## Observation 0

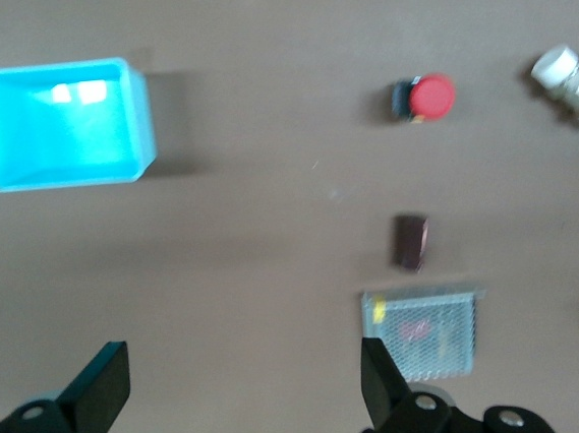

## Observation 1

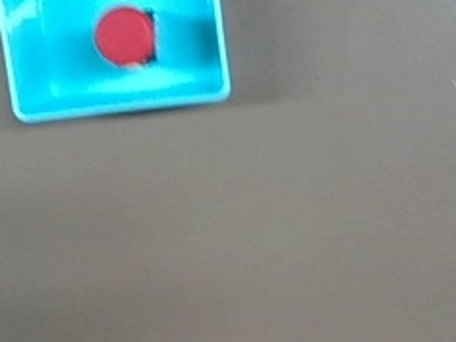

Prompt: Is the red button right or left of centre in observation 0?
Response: Right

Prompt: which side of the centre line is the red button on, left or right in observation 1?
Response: Left

